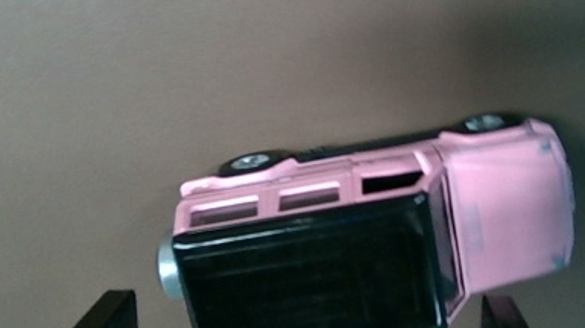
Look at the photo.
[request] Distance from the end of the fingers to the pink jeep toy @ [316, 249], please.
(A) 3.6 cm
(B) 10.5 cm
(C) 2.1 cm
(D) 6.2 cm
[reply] (C) 2.1 cm
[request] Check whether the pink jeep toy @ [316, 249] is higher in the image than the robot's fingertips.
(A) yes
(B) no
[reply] (A) yes
